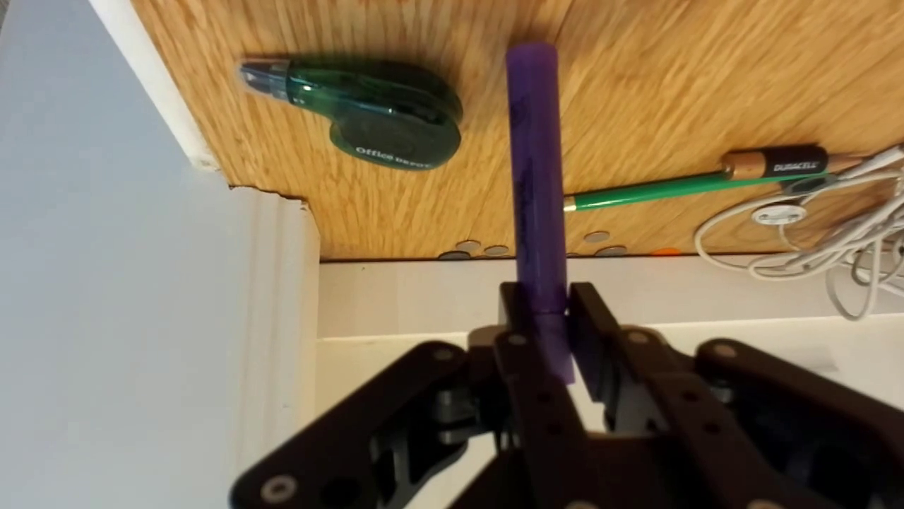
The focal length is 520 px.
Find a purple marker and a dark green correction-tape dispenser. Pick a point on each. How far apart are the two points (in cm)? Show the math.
Purple marker: pixel (532, 59), depth: about 17.3 cm
Dark green correction-tape dispenser: pixel (390, 104), depth: about 18.6 cm
Gap across the image: about 5.0 cm
Depth gap = 18.6 - 17.3 = 1.3 cm
Distance = sqrt(gap across the image^2 + depth gap^2) = sqrt(5.0^2 + 1.3^2) = 5.2 cm
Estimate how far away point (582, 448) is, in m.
0.082
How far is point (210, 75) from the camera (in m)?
0.196
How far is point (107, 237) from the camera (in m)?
0.254
